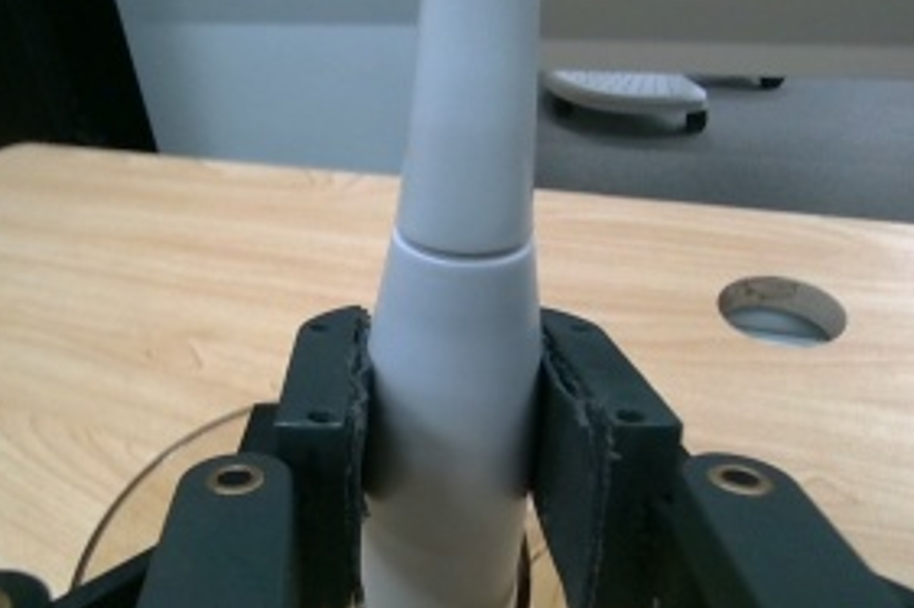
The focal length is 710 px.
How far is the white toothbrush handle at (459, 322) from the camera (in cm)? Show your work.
Actual size ≈ 2.1 cm
Endpoints: (373, 319), (538, 325)
Size in pixels = √((538 − 373)² + (325 − 319)²) = 165 px
Depth = focal length × actual size / size in pixels = 710 × 2.1 / 165 = 9.0 cm
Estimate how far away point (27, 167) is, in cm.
51.7
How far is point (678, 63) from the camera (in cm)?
116.1
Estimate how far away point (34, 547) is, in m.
0.25
